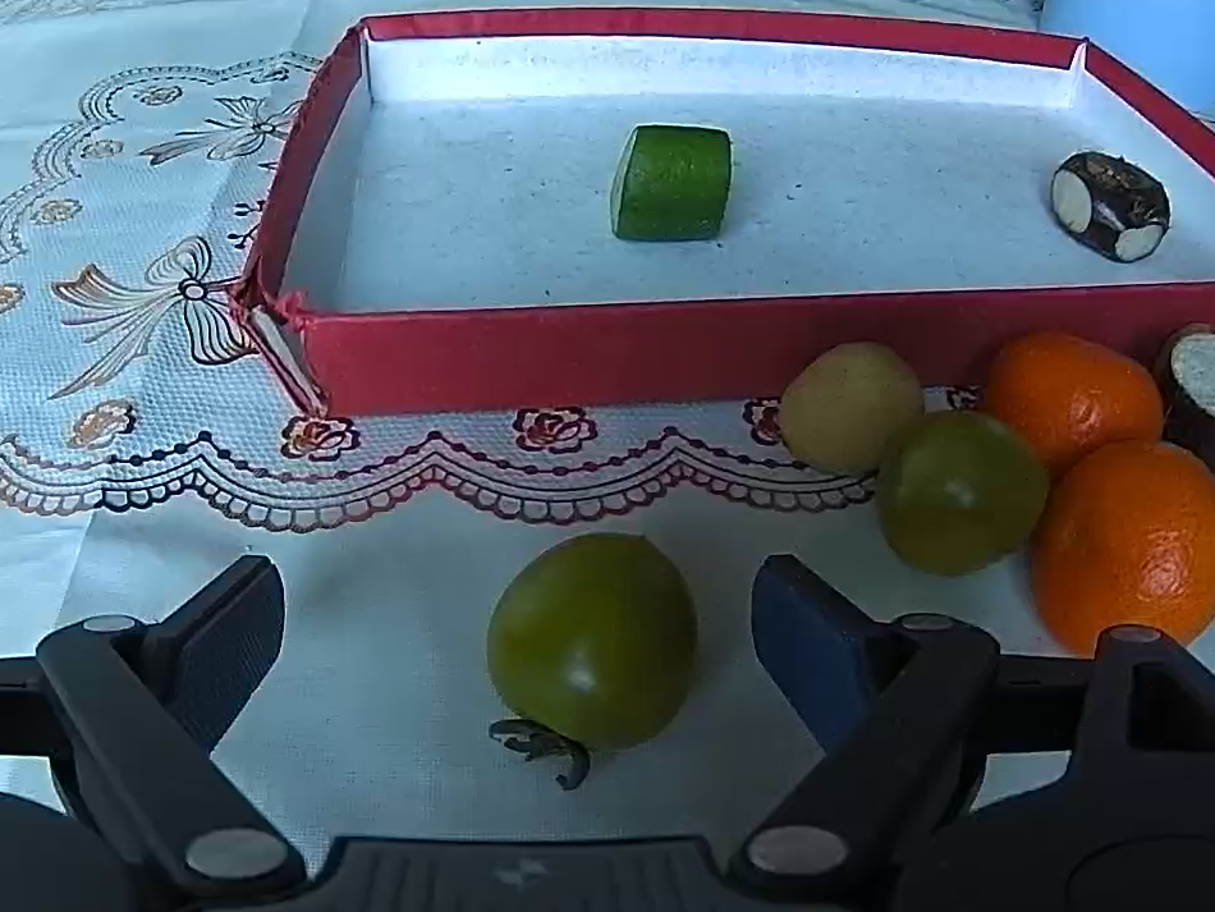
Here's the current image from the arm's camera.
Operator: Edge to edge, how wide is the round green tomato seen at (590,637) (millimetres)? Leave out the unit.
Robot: 33
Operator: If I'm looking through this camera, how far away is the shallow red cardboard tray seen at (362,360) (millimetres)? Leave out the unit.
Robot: 198
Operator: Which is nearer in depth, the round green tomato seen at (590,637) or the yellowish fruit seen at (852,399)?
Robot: round green tomato
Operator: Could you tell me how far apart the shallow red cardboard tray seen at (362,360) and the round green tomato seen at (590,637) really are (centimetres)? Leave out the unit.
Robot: 8.4
